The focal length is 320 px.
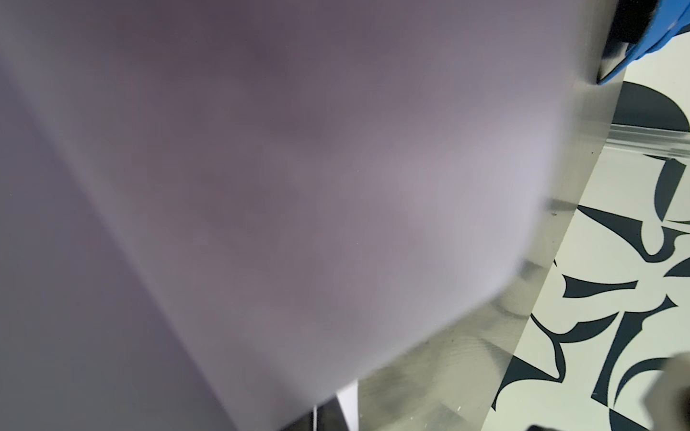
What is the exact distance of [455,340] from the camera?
0.748ft

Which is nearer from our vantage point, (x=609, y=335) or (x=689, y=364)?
(x=689, y=364)

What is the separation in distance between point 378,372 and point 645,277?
2.438 feet

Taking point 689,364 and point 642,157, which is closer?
point 689,364

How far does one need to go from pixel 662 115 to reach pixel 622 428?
52.3 centimetres

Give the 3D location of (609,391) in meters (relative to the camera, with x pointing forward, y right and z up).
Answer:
(0.623, 0.470, -0.300)

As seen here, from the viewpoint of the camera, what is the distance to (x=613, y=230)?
2.278 ft

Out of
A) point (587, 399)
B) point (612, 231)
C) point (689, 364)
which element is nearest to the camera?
point (689, 364)

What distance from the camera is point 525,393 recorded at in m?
0.676

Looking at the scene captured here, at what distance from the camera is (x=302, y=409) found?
0.311 feet

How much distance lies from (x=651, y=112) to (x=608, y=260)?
261mm

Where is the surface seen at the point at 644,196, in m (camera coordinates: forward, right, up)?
(0.689, 0.572, 0.032)

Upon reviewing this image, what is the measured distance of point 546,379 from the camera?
0.668m

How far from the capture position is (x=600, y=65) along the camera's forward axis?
1.081 feet

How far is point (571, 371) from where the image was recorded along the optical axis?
654mm

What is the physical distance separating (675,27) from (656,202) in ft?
1.519

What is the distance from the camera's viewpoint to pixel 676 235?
2.137 ft

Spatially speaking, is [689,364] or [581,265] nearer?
[689,364]

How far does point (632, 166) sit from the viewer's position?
711 millimetres

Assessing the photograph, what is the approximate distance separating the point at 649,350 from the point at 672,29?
527mm

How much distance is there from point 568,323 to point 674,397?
0.666 metres

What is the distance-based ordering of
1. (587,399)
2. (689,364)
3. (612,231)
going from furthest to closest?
(612,231), (587,399), (689,364)

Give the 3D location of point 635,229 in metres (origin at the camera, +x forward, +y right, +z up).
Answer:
(0.680, 0.550, -0.027)
